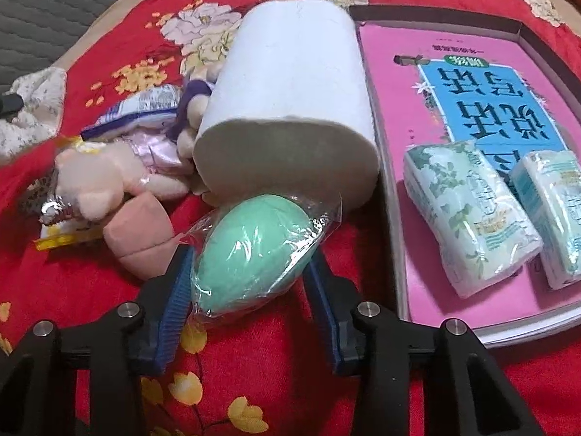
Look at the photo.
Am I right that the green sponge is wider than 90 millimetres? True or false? false
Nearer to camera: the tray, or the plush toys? plush toys
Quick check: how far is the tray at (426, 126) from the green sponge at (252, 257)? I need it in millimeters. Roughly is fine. 152
